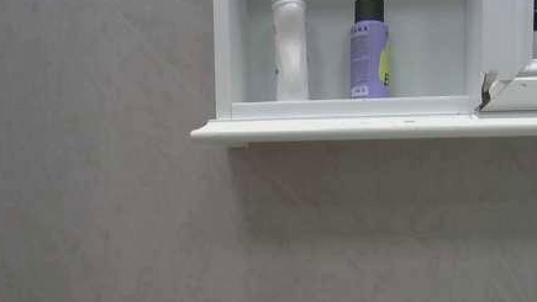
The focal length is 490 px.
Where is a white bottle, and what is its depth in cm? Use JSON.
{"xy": [290, 35], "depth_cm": 54.4}
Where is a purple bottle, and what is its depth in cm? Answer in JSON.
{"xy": [372, 48], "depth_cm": 54.8}
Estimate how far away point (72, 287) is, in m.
0.689
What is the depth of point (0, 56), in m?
0.674
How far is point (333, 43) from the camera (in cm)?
60.5
